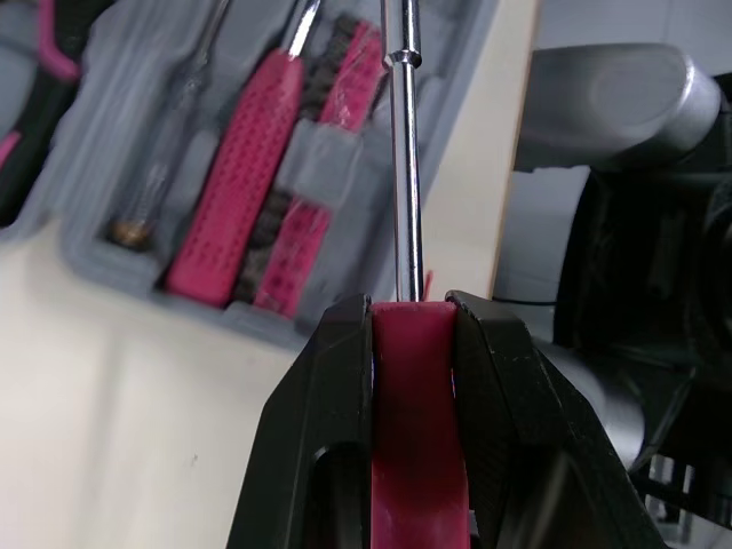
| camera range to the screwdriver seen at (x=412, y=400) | 8 cm |
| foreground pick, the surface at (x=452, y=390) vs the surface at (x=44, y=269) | The surface at (x=452, y=390) |
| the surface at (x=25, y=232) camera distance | 16 cm |
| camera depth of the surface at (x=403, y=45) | 10 cm |
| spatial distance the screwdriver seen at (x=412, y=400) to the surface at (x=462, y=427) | 1 cm |
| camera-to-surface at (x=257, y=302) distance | 18 cm |
